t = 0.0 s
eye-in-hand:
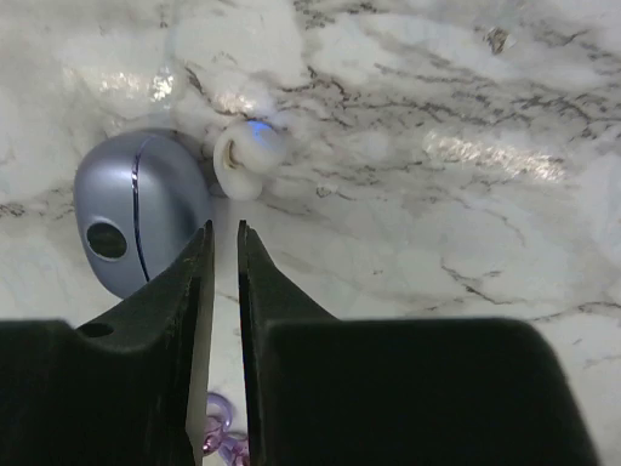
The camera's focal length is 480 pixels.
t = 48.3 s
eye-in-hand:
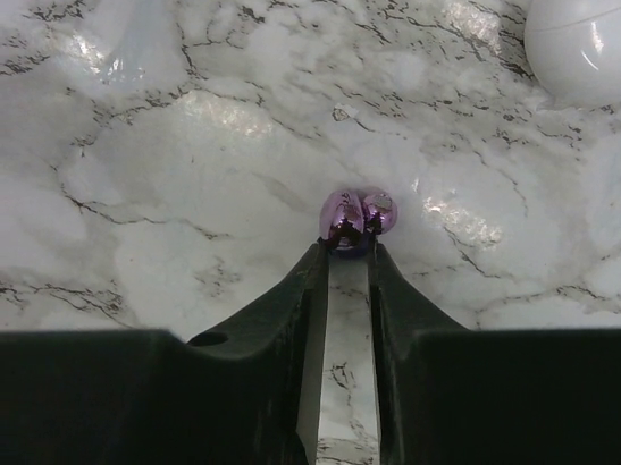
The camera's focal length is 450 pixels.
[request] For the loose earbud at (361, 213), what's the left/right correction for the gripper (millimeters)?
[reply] 5 right
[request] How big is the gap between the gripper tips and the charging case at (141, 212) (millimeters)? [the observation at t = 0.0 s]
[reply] 28
